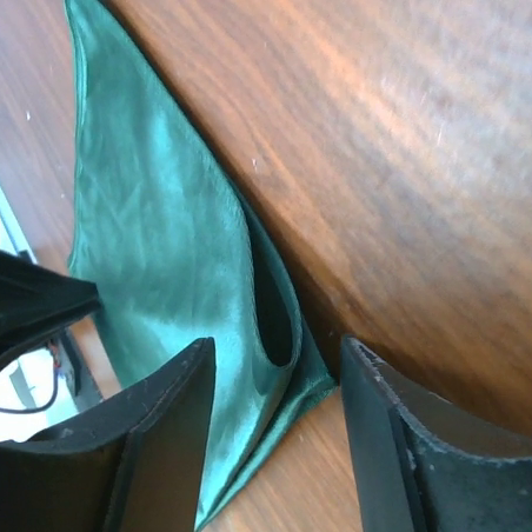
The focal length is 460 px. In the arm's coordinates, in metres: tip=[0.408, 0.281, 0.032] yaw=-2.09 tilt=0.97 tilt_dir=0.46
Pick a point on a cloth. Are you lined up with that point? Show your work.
Cloth: pixel (179, 255)
Spot straight below the gripper: (314, 330)
Offset right in the image ≈ -0.100 m
Offset up in the image ≈ 0.000 m
Image right, in the arm's axes = (cos(yaw), sin(yaw)) = (cos(-2.09), sin(-2.09)) = (-0.496, -0.868)
Image up, in the arm's axes = (-sin(yaw), cos(yaw)) = (0.868, -0.496)
Move = offset right × image right + offset up × image up = -0.100 × (-0.496, -0.868) + 0.000 × (0.868, -0.496) = (0.050, 0.087) m
New position = tip + move = (0.408, 0.281) + (0.050, 0.087) = (0.458, 0.368) m
Distance to move = √(0.050² + 0.087²) = 0.100 m
Lined up (within 0.02 m)? 0.100 ≥ 0.02, so no
